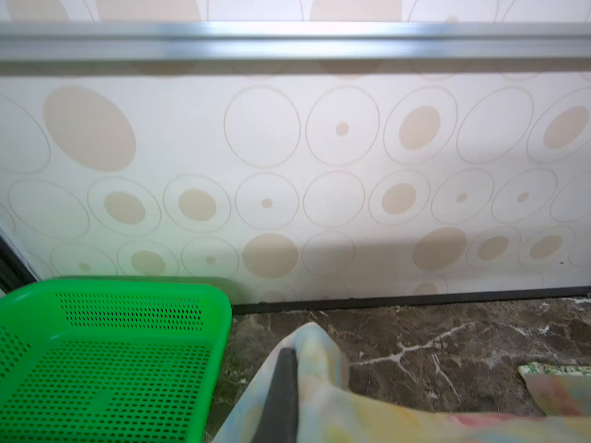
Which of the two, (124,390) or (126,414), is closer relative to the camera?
(126,414)

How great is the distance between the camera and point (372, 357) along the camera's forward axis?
42.3 centimetres

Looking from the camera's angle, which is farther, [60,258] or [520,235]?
[520,235]

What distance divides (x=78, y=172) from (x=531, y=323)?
31.95 inches

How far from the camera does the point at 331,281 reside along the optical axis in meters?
0.517

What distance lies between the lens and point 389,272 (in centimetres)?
51.7

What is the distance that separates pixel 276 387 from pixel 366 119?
1.117 ft

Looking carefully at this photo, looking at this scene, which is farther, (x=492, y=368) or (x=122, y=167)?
(x=492, y=368)

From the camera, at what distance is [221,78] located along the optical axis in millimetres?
305

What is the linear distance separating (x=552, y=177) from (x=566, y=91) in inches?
5.36

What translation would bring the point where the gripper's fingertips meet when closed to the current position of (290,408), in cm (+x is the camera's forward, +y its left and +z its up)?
(-2.8, 0.1, 0.4)

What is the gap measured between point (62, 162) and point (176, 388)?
347 millimetres

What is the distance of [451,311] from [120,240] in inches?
24.82

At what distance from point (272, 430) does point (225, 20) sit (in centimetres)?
33.9

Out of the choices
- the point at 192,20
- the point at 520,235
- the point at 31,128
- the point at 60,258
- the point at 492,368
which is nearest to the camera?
the point at 192,20

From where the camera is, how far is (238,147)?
1.164 feet

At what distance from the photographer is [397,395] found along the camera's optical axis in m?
0.378

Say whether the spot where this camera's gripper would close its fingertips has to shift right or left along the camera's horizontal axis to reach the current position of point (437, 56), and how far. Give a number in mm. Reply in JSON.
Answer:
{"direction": "right", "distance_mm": 156}

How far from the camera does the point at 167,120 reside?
328 millimetres

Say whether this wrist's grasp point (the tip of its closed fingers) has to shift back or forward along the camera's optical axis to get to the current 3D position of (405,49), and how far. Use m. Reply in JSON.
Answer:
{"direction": "forward", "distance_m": 0.172}

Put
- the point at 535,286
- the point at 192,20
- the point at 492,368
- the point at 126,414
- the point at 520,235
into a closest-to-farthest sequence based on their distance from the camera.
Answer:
the point at 192,20, the point at 126,414, the point at 492,368, the point at 520,235, the point at 535,286

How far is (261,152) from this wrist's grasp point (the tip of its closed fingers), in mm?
308

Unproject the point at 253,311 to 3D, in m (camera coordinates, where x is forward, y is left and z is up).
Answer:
(0.503, 0.085, -0.169)

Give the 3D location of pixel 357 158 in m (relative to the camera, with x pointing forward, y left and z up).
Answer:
(0.376, -0.094, 0.089)

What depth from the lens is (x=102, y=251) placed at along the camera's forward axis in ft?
1.436

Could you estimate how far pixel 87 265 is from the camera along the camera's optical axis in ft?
1.481

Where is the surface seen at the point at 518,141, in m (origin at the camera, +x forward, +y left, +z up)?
(0.373, -0.338, 0.114)
